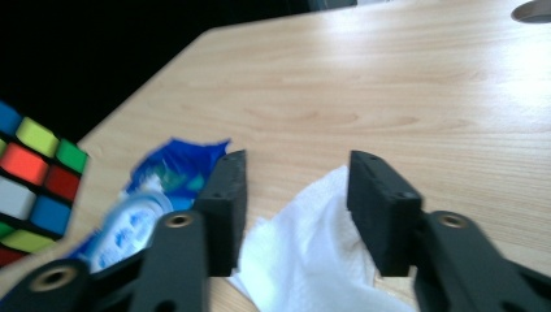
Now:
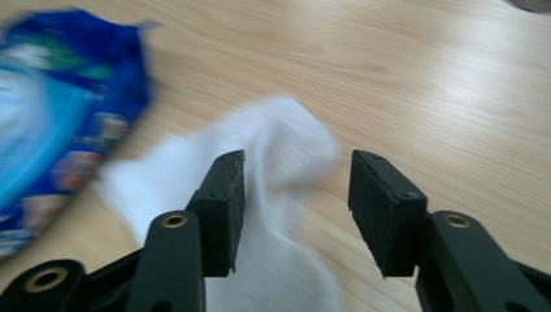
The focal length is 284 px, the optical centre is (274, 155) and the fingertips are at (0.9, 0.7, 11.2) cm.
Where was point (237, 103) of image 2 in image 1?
[303, 181]
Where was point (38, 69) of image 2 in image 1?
[163, 192]
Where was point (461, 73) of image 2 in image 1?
[489, 102]
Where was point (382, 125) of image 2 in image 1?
[426, 170]
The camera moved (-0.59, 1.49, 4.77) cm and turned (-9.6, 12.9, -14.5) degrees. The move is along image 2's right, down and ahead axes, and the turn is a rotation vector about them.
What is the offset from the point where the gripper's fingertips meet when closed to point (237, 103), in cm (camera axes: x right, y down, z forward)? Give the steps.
Same point in image 1: (303, 181)
Lens distortion: small
Without the rotation = (303, 181) rotated by (9.6, -12.9, 14.5) degrees = (238, 132)
Shift in y = 132 - 103 = 29 px
Pixels from centre = 132 - 155 = -23 px
Depth = (focal length * move down - pixels from centre * move ahead) / shift = (284 * 1.49 - (-23) * 4.77) / 29 = (423.16 - (-109.71)) / 29 = 532.87 / 29 = 18.4 cm
Right of the camera = (x - centre x) * depth / focal length = (237 - 274) * 18.4 / 284 = -2.4 cm
Down from the camera = (y - centre y) * depth / focal length = (103 - 155) * 18.4 / 284 = -3.4 cm
From the fingertips = (right, down, depth) - fingertips = (-2.4, -3.4, 18.4) - (0.9, 0.7, 11.2) = (-3.3, -4.1, 7.2) cm
Between the fingers? no
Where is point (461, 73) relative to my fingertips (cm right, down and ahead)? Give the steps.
Same point in image 1: (489, 102)
Lens distortion: small
Without the rotation = (489, 102) rotated by (9.6, -12.9, 14.5) degrees = (417, 105)
Shift in x = 417 - 461 = -44 px
Pixels from centre = 417 - 274 = 143 px
Depth = (focal length * move right - pixels from centre * move ahead) / shift = (284 * (-0.59) - 143 * 4.77) / (-44) = (-167.56 - 682.11) / (-44) = -849.67 / (-44) = 19.3 cm
Right of the camera: about 12.9 cm
Down from the camera: about -5.7 cm
From the fingertips = (right, down, depth) - fingertips = (12.9, -5.7, 19.3) - (0.9, 0.7, 11.2) = (12.0, -6.4, 8.1) cm
Between the fingers? no
